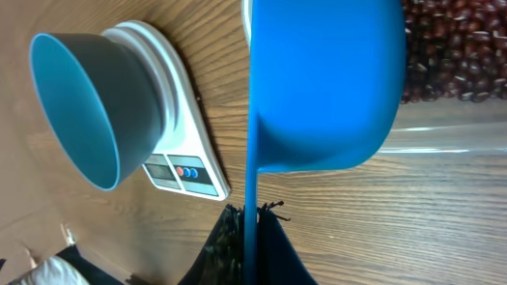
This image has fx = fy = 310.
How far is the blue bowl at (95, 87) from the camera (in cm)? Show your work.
Real size ≈ 13.6 cm
Edges: (62, 33), (136, 167)
Size in pixels = √((136 − 62)² + (167 − 33)²) = 153 px
Distance from the camera = focal length × real size / size in pixels = 310 × 13.6 / 153 = 27.6 cm
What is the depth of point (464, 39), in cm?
14.4
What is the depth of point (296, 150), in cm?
10.7
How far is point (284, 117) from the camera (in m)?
0.10
